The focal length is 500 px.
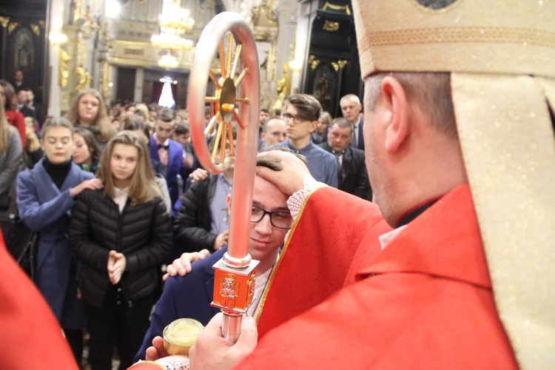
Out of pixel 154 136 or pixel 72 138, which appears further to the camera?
pixel 154 136

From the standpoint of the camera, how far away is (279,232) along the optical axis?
2.03m

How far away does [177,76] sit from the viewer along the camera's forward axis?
95.1 ft

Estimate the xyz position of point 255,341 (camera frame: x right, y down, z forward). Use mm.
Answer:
(-47, 334, 1067)

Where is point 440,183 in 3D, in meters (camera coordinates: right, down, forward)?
(0.29, 0.00, 0.90)

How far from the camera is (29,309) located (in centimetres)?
93

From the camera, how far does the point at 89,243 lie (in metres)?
3.18

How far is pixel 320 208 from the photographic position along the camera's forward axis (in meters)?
1.66

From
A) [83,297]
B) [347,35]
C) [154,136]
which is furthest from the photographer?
[347,35]

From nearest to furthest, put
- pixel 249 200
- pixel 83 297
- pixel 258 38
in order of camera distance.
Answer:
pixel 249 200 → pixel 83 297 → pixel 258 38

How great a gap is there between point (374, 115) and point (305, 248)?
0.78m

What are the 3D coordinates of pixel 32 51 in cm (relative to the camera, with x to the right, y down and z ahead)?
(-643, -350, 1310)

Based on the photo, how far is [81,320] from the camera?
134 inches

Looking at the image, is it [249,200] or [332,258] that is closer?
[249,200]

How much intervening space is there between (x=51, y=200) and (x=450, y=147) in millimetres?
3056

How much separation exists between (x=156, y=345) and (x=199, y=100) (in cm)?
93

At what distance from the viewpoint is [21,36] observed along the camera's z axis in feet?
43.1

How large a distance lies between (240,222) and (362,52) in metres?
0.45

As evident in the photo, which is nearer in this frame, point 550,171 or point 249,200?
point 550,171

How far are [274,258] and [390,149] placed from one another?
128 centimetres

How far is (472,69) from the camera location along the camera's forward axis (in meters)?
0.85

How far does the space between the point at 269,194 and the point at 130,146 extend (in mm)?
1709

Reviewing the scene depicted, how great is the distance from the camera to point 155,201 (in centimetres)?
335
